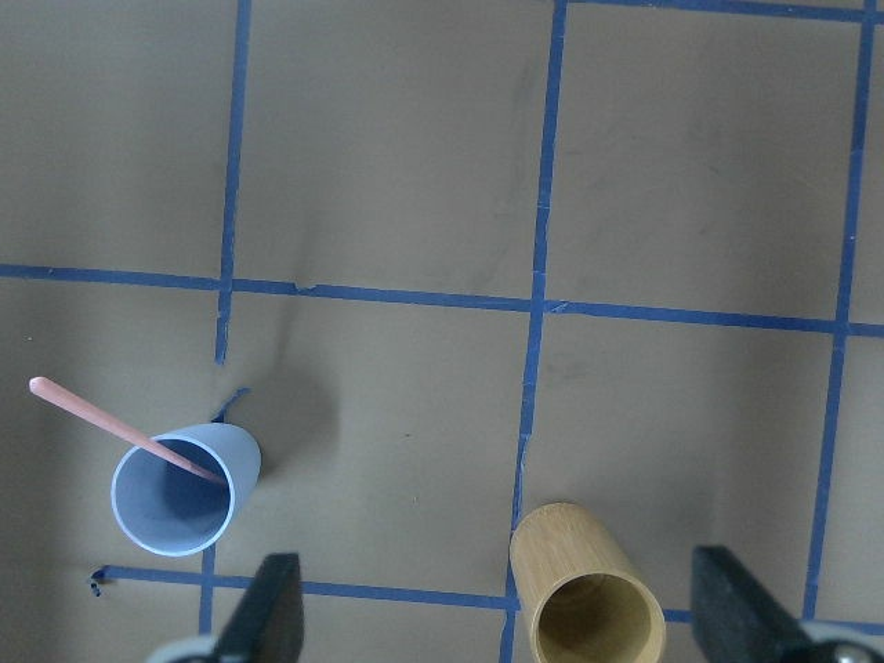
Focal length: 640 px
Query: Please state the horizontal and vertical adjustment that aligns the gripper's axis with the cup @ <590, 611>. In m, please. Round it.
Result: right 0.09 m, then down 0.18 m
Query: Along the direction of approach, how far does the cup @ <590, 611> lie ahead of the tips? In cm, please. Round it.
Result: 29 cm
